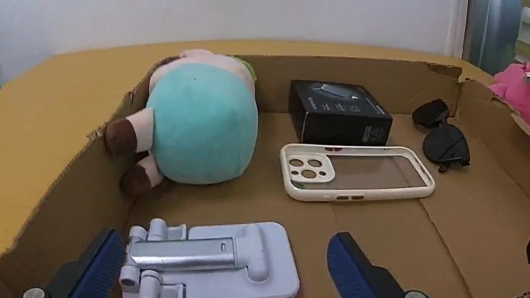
[request] Test: the blue plush at (207, 116) width greater than 0.1 meters? Write 1 for yes and 0 for no.
[reply] 0
[request] How far would I have to move to get from the blue plush at (207, 116) to the cardboard box at (456, 244) in a straight line in meters? Roughly is fine.
[reply] Approximately 0.23 meters.
